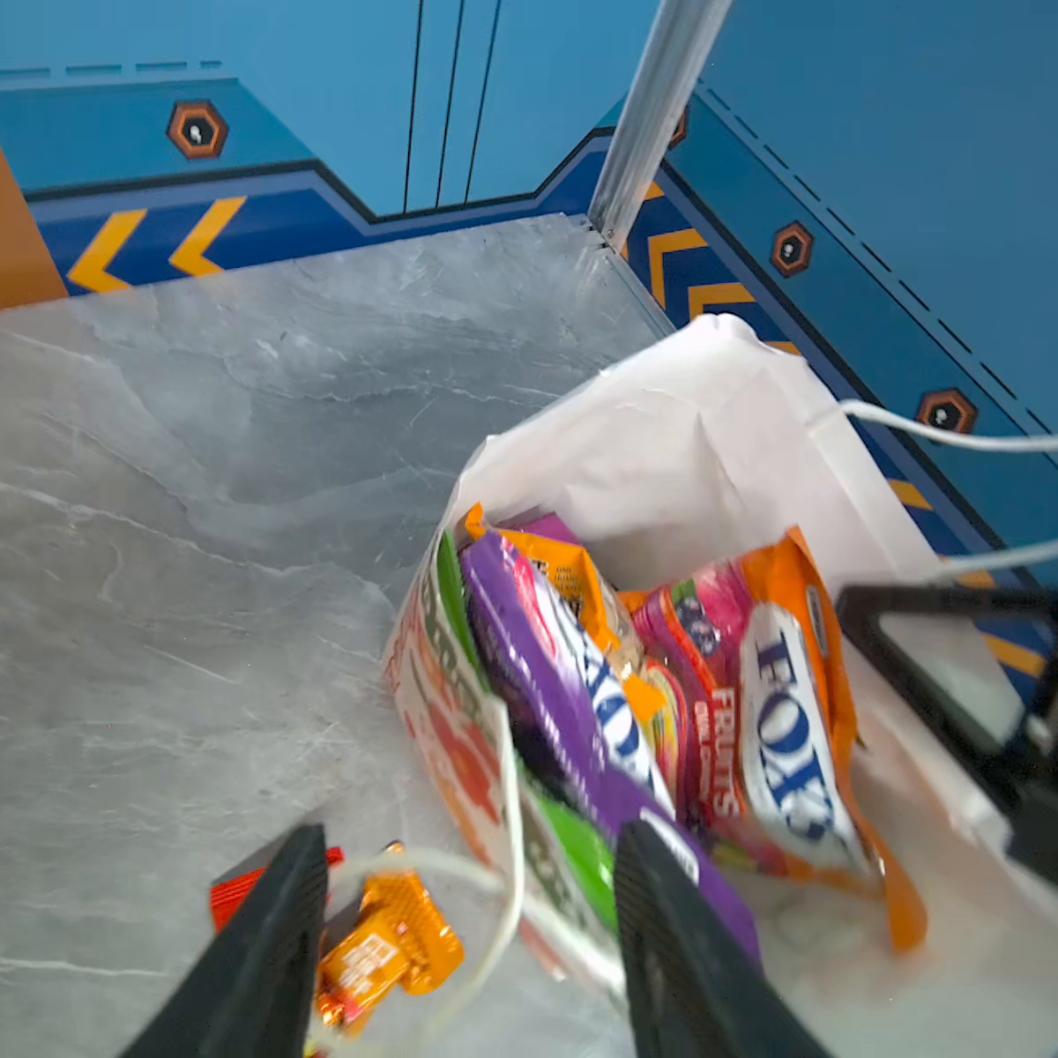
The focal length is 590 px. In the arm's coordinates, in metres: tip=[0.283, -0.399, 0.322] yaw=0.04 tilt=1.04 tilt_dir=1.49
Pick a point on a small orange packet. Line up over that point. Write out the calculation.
Small orange packet: at (390, 944)
Spot straight below the gripper: (361, 902)
Offset right in the picture ≈ 0.017 m
Offset up in the picture ≈ -0.019 m
Picture right, in the arm's axes = (cos(yaw), sin(yaw)) = (cos(0.04), sin(0.04)) = (0.999, 0.040)
Picture up, in the arm's axes = (-sin(yaw), cos(yaw)) = (-0.040, 0.999)
Move = offset right × picture right + offset up × picture up = 0.017 × (0.999, 0.040) + (-0.019) × (-0.040, 0.999) = (0.018, -0.018) m
New position = tip + move = (0.283, -0.399) + (0.018, -0.018) = (0.301, -0.417) m
Length of the move = √(0.018² + (-0.018)²) = 0.025 m
Lined up to begin with (within 0.02 m)? 0.025 ≥ 0.02, so no
